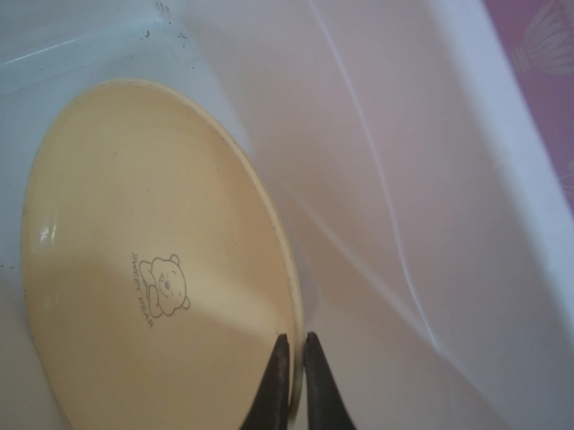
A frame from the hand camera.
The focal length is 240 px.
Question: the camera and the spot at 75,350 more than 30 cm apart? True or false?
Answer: False.

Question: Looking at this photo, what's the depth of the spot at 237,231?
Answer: 11.4 cm.

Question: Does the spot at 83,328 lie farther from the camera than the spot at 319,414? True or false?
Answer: True.

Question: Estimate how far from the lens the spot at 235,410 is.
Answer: 12.7 cm.

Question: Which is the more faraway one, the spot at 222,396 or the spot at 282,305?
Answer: The spot at 222,396.

